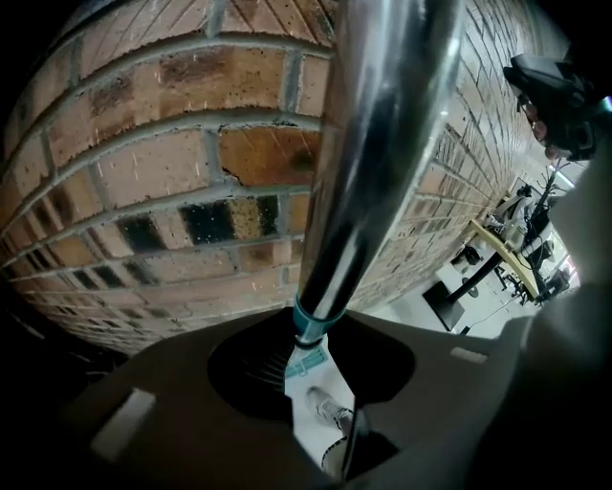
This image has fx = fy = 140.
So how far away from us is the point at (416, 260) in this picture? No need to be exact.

Around 52 cm.

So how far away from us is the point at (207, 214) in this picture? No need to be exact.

Around 12 cm.

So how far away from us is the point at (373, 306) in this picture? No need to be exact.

Around 82 cm.

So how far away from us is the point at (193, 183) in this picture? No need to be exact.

Around 10 cm.

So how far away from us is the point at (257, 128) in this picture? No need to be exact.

Around 9 cm.

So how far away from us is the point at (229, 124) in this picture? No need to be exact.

Around 8 cm.

